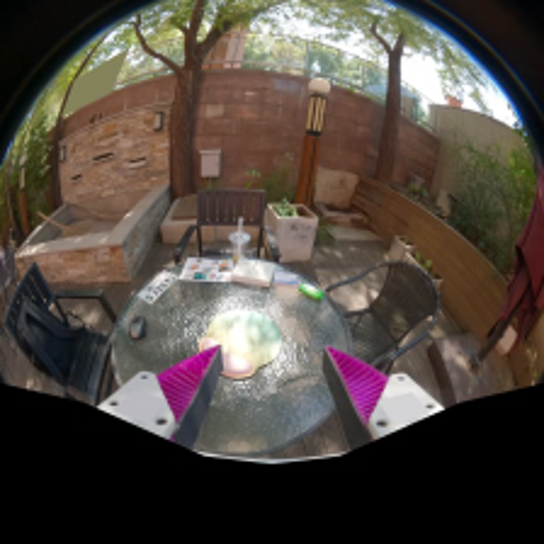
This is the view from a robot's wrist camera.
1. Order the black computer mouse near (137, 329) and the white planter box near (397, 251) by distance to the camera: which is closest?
black computer mouse
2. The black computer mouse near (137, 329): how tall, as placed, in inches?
1.1
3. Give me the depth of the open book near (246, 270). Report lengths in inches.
32.6
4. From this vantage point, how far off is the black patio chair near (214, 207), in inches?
55.4
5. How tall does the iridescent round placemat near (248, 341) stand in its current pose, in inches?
0.8
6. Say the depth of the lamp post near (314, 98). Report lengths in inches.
68.6
